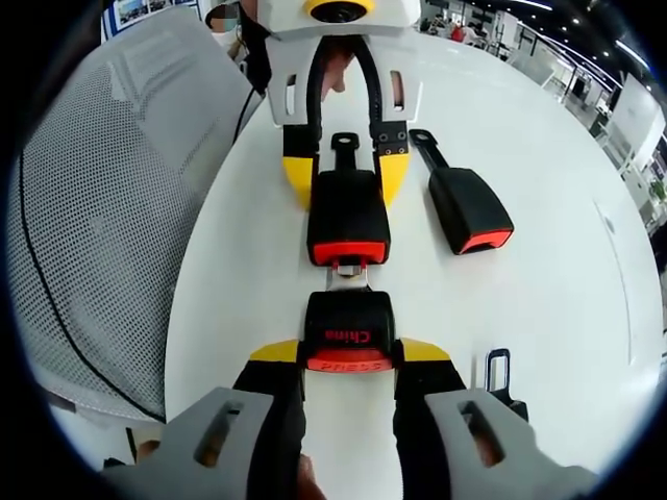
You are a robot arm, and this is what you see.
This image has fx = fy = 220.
The surface at (362,263) is how far from the camera? Roughly is fine. ~141mm
How much distance separates the camera from the surface at (235,169)? Roughly is fine. ~213mm
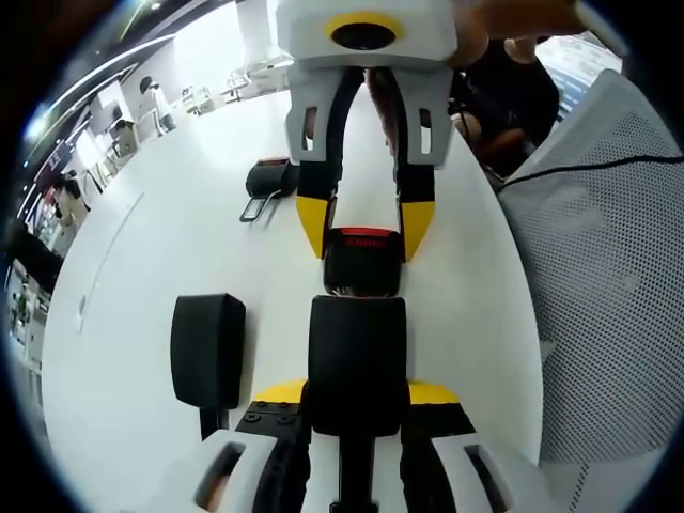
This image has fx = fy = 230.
The surface at (382,153) is how far from the camera? Roughly is fine. ~249mm
How much distance separates the camera from the surface at (260,149)? Roughly is fine. ~275mm
